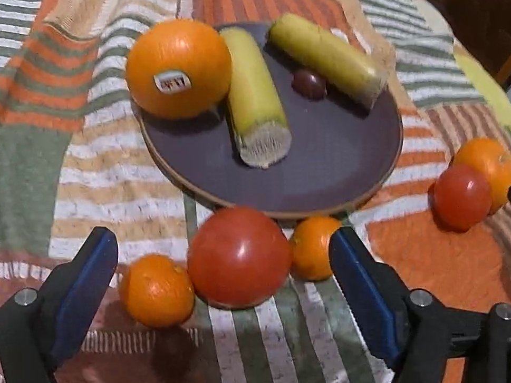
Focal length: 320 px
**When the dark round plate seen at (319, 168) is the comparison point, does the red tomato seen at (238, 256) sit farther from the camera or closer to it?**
Closer.

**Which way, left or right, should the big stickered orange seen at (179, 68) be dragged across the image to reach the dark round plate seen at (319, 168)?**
Right.

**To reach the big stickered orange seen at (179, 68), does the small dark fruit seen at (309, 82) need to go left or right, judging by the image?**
Left.

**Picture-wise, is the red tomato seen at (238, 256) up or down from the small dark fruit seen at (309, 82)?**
Down.

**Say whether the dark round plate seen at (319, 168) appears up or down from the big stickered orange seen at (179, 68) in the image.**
Down.

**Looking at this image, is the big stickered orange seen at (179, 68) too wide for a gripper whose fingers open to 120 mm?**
No.

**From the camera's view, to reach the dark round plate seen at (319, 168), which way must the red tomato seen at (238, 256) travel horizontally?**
Right.

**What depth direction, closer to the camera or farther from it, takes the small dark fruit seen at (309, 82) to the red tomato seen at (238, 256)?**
Closer.

